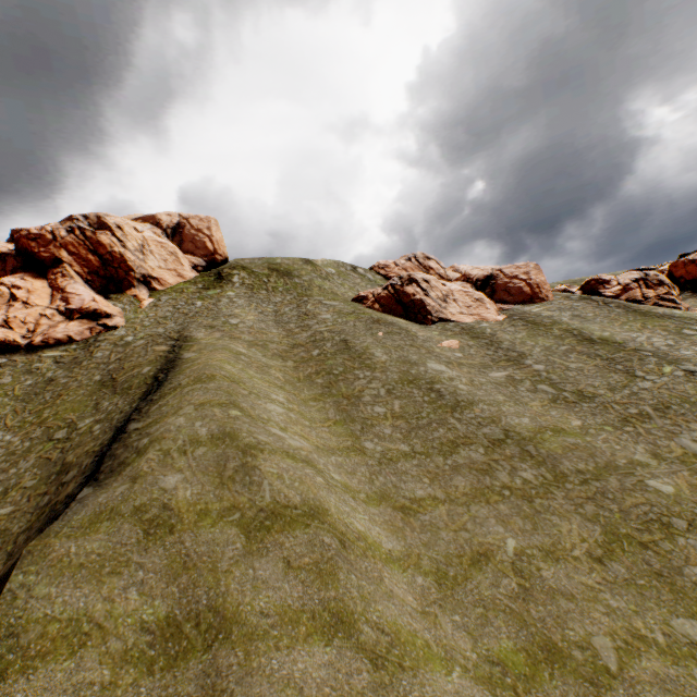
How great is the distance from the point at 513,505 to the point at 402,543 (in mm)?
6110

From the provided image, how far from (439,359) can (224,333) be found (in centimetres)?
2039

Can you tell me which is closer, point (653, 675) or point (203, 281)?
point (653, 675)

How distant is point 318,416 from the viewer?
2248 cm

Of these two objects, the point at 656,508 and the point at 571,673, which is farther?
the point at 656,508

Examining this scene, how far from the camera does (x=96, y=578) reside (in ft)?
32.8

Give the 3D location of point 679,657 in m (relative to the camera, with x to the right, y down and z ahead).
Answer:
(10.43, 9.74, 10.99)

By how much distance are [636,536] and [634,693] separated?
6525 mm

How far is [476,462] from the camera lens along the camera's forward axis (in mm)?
18969

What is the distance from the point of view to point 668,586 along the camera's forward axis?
12992mm

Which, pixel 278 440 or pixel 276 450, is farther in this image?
pixel 278 440

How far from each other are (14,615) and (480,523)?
52.3 feet

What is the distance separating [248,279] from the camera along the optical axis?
49156mm

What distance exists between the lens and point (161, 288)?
151 feet

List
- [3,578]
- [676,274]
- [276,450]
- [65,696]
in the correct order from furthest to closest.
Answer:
[676,274] → [276,450] → [3,578] → [65,696]

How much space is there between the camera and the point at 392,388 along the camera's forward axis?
25.6 m

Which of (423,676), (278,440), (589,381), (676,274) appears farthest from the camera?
(676,274)

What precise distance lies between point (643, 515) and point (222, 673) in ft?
58.4

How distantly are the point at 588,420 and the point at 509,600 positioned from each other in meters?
14.3

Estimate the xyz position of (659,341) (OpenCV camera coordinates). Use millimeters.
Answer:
(26515, -604, 29719)

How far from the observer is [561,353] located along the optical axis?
99.1 ft

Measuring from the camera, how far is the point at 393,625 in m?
10.4

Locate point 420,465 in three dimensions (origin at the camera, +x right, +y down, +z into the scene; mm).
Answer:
(3913, 6325, 18828)
